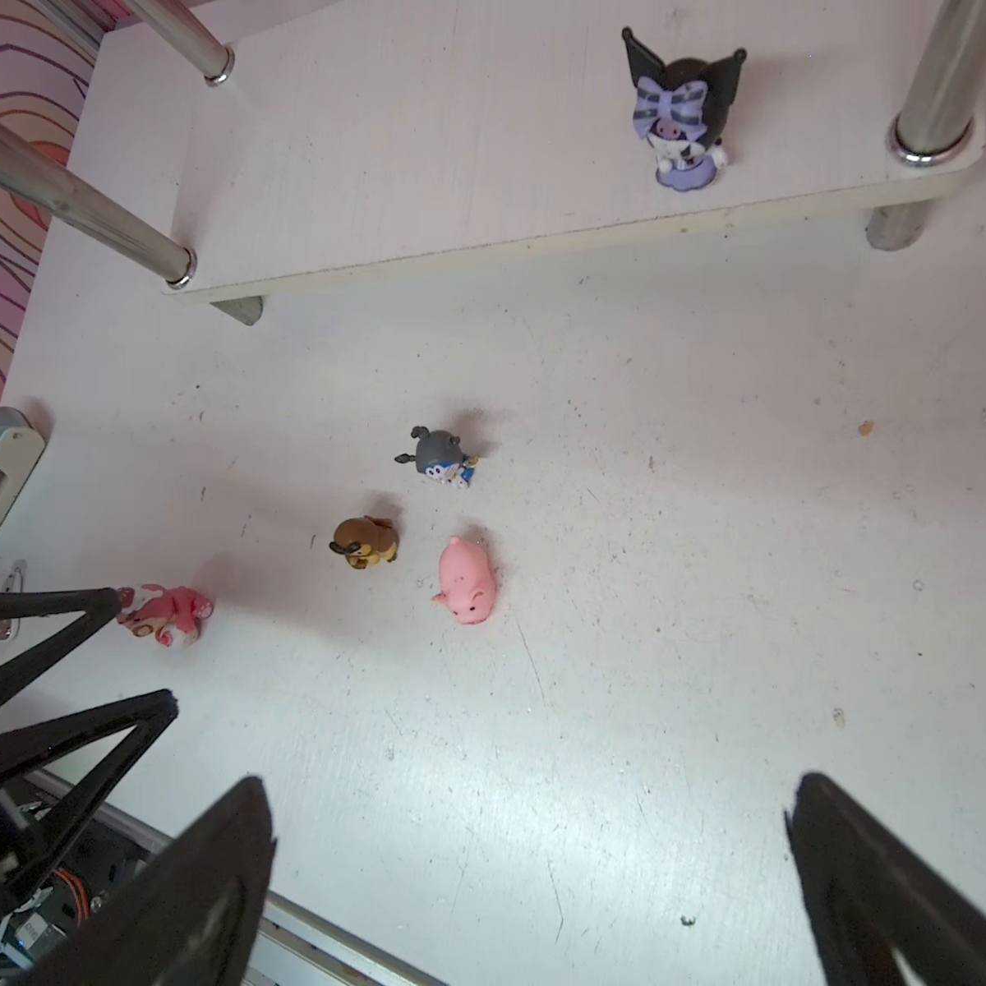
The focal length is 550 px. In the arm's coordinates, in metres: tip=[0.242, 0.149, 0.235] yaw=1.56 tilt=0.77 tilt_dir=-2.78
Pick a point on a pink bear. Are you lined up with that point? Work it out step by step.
Pink bear: pixel (167, 614)
Spot straight below the gripper: (669, 692)
Error right in the image ≈ -0.349 m
Error up in the image ≈ 0.040 m
Image right, in the arm's axes = (cos(yaw), sin(yaw)) = (cos(1.56), sin(1.56)) = (0.011, 1.000)
Image up, in the arm's axes = (-sin(yaw), cos(yaw)) = (-1.000, 0.011)
Move = error right × image right + error up × image up = -0.349 × (0.011, 1.000) + 0.040 × (-1.000, 0.011) = (-0.044, -0.349) m
Goal = tip + move = (0.242, 0.149) + (-0.044, -0.349) = (0.198, -0.200) m
Length of the move = √((-0.044)² + (-0.349)²) = 0.352 m
Lined up (within 0.02 m)? 0.352 ≥ 0.02, so no
